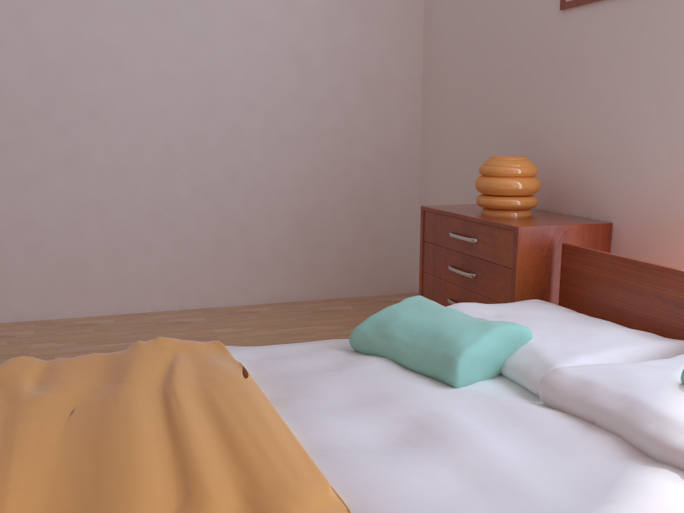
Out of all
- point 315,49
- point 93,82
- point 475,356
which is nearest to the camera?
point 475,356

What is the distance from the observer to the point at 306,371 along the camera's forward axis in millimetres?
2000

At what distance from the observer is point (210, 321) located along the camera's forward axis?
3747 millimetres

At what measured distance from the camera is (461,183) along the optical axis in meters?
3.87

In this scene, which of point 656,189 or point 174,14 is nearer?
point 656,189

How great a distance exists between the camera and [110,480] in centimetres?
131

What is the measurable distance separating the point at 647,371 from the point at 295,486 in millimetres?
923

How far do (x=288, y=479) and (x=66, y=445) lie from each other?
1.66ft

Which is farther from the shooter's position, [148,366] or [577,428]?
[148,366]

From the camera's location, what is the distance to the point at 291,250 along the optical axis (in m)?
4.15

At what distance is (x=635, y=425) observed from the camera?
151cm

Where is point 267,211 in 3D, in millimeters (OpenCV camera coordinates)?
(-411, -248, 4066)

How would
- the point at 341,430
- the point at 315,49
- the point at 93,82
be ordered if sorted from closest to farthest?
the point at 341,430 < the point at 93,82 < the point at 315,49

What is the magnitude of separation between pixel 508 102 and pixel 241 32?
56.9 inches

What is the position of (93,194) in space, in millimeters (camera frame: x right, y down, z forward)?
(-1254, -313, 3757)

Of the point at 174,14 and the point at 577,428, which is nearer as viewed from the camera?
the point at 577,428

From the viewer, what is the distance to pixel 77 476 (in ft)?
4.44

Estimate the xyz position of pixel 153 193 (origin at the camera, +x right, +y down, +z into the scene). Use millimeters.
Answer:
(-976, -325, 3851)

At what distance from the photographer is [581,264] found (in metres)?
2.56

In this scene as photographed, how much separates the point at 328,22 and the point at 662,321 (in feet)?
8.35

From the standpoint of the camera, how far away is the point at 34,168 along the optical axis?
3647mm

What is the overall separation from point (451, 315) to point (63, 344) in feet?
6.57

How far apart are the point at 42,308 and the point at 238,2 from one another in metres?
1.86
